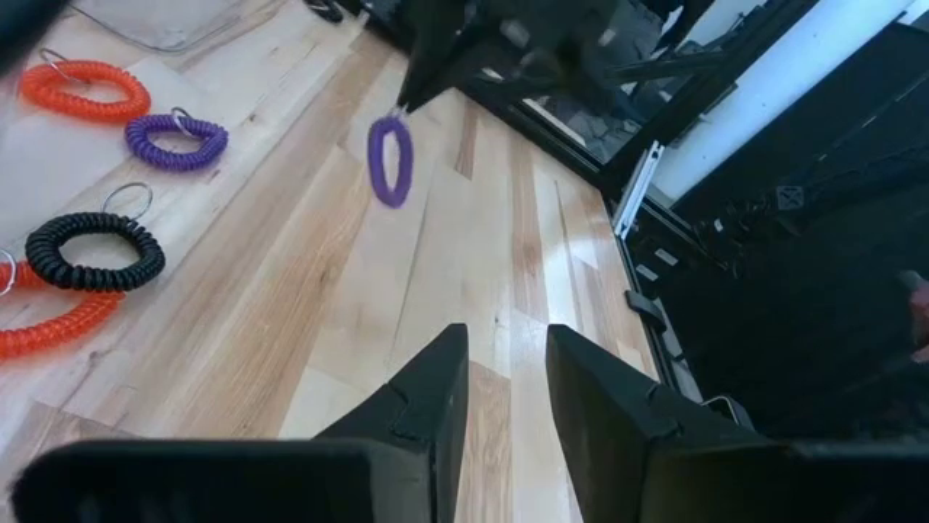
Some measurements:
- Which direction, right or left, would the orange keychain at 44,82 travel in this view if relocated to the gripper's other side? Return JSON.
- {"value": "right"}
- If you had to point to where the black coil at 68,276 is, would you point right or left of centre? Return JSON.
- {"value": "left"}
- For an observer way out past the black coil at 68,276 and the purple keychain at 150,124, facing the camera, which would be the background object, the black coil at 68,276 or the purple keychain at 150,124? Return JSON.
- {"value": "the black coil"}
